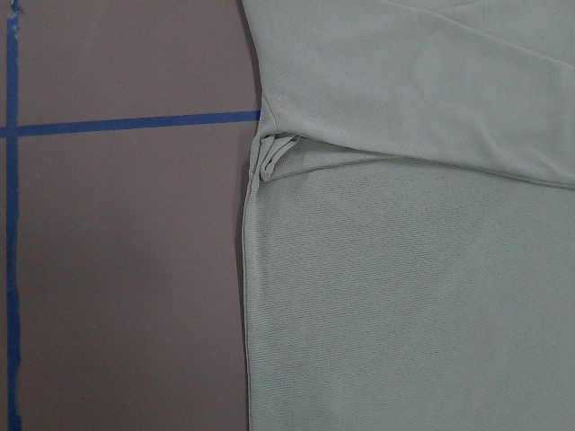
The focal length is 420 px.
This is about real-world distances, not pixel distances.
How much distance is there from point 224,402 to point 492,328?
24.7 cm

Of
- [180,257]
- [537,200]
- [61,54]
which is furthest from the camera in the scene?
[537,200]

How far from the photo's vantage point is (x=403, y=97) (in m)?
0.414

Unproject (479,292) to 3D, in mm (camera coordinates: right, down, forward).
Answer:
(176, 69, 385)

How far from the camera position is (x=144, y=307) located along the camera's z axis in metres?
0.347

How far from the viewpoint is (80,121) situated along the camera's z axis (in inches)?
14.61

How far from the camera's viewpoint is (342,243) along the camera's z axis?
14.88 inches

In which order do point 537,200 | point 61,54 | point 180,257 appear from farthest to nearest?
point 537,200 > point 61,54 > point 180,257

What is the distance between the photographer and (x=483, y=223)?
39.9cm

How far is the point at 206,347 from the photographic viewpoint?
0.346 metres

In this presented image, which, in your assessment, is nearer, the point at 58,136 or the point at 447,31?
the point at 58,136

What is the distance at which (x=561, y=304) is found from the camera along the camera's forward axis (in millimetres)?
392

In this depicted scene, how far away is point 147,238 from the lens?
35.8 cm

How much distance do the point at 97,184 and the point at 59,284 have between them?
0.088 metres

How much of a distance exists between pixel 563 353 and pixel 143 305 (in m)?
0.379

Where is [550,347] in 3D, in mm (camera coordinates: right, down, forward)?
(241, 119, 383)

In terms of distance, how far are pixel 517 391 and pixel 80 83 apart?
1.579ft

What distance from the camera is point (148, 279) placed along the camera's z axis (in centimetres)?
35.2

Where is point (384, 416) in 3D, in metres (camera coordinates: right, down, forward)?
(0.082, 0.167, 0.352)

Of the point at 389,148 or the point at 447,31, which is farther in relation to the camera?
the point at 447,31

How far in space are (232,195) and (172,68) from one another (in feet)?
0.441

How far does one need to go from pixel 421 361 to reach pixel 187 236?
0.232m

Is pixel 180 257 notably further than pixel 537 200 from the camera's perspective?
No
